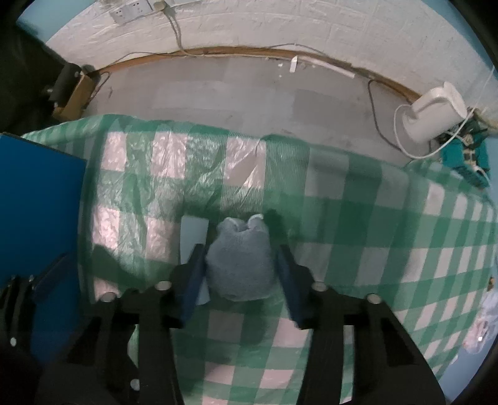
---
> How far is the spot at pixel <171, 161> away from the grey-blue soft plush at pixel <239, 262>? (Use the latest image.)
~8.9 cm
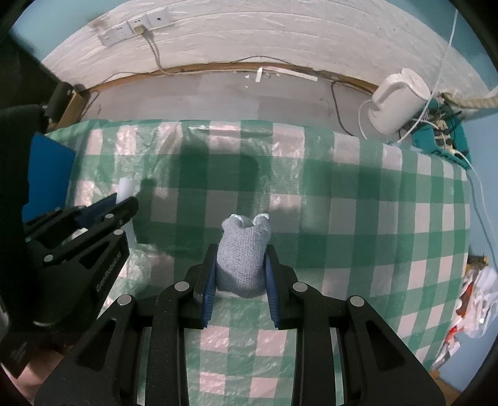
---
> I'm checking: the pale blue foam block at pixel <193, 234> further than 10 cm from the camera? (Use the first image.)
yes
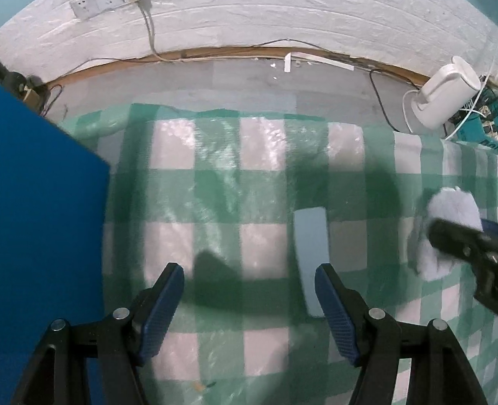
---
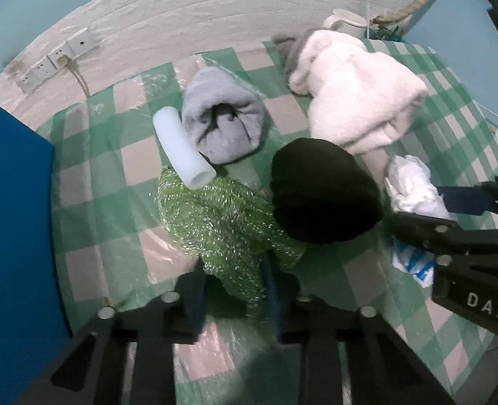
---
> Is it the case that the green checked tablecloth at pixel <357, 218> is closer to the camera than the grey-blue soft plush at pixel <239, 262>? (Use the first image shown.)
no
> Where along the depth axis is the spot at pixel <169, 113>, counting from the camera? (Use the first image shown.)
Depth: 56.0 cm.
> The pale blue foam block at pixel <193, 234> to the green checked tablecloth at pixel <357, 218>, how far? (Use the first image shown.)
Somewhere around 12.4 cm.
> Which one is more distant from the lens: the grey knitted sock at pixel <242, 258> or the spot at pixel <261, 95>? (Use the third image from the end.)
Looks like the spot at pixel <261, 95>.
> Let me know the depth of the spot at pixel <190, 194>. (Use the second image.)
Depth: 18.0 cm.
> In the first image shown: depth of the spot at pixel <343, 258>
Looks like 13.0 cm.
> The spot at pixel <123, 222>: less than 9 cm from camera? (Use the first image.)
no
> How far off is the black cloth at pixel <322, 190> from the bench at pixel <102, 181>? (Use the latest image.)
They're about 14.5 cm apart.
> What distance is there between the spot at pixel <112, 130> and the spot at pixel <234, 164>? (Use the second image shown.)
They're about 15.8 cm apart.
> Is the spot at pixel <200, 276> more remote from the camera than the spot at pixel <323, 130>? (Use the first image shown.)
no
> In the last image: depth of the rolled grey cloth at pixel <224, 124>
Looks like 12.6 cm.
